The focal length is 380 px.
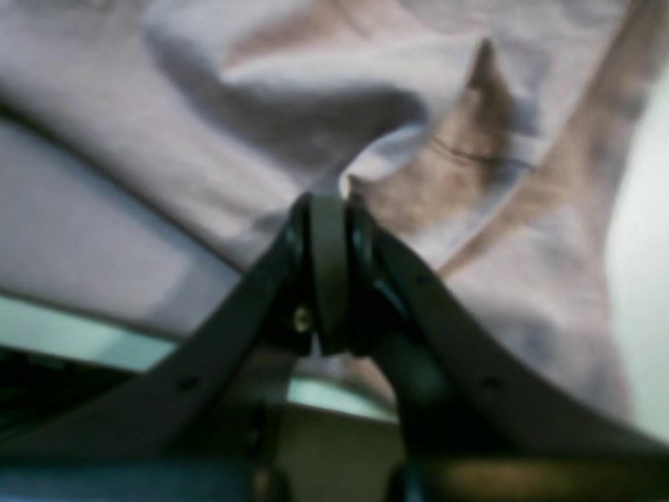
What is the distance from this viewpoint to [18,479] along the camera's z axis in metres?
0.038

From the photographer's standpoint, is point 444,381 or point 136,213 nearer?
point 444,381

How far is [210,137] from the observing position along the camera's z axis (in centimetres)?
12.9

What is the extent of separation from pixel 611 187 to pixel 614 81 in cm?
3.6

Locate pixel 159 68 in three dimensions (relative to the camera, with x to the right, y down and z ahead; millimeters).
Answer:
(-59, -62, 130)

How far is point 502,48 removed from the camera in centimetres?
12.9

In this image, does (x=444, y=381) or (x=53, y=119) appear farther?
(x=53, y=119)

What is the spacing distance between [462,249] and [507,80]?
0.059 metres

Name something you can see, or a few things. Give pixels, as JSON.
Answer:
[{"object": "t-shirt", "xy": [104, 161]}]

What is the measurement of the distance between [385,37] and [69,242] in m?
0.127

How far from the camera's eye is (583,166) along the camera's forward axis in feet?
0.411

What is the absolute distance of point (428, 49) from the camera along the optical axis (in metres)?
0.126

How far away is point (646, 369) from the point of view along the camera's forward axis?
127 millimetres

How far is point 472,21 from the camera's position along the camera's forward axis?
0.130m

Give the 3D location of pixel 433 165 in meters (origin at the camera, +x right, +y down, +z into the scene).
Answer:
(0.032, -0.028, 0.123)

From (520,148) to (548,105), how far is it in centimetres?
1.7

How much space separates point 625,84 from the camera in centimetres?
12.7
